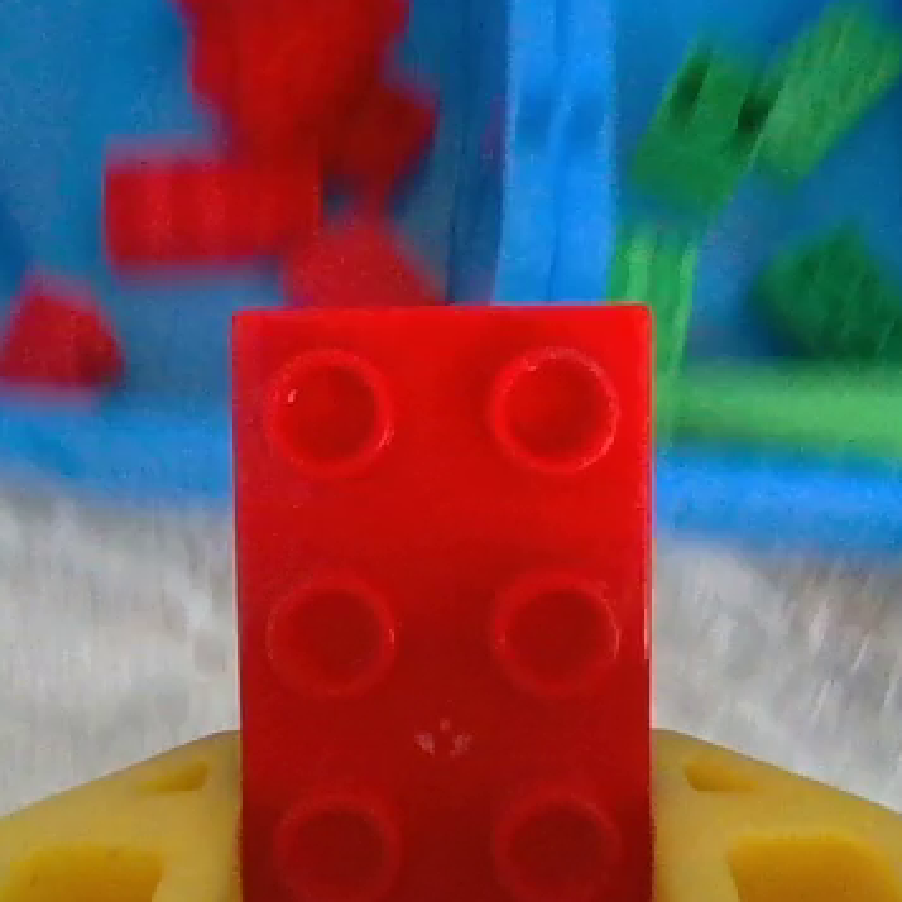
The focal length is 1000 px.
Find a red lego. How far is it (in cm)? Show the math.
Position in the image: (445, 461)
Opposite edges: (241, 664), (648, 664)
Span in the image = 648 − 241 = 407 px
Physical span ≈ 2.8 cm
Depth = focal length × physical span ÷ span in the image = 1000 × 2.8 ÷ 407 = 6.9 cm
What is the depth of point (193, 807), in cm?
7.5
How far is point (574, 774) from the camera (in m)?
0.07
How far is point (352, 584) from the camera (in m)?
0.07
